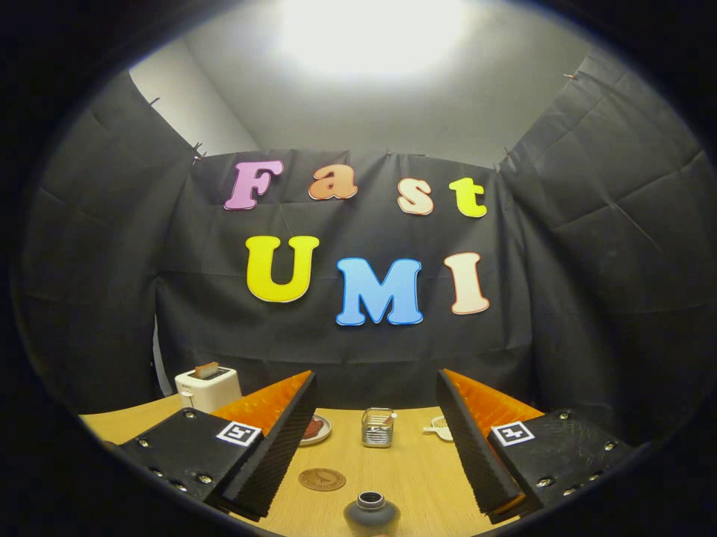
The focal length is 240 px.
lens-to-pale small dish at (441, 428) distance (centimetres) = 47.6
depth at the small plate at (315, 430) (centimetres) = 47.8
farther item, the white toaster at (208, 388) vs the surface at (366, 214) = surface at (366, 214)
the surface at (243, 288) distance to camera (centimetres) = 93.7
nearest pick (the surface at (418, 101), the surface at (367, 133)) = surface at (418, 101)
camera-to-surface at (530, 412) distance (centimetres) = 7.0
camera proximity the surface at (537, 388) vs the surface at (190, 333) = surface at (537, 388)
estimated 3D distance, the pale small dish at (441, 428) to the small plate at (315, 430) (centimetres) = 32.4
